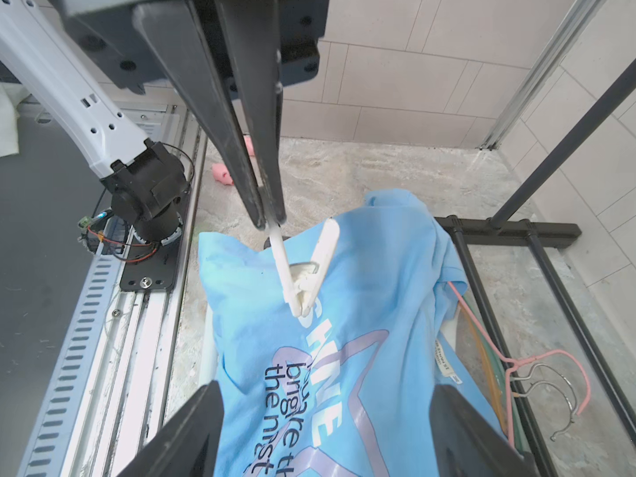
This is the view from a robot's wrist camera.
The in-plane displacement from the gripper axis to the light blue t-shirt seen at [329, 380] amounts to 0.004m to the right and 0.153m down.
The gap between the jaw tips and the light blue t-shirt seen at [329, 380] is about 0.199m.
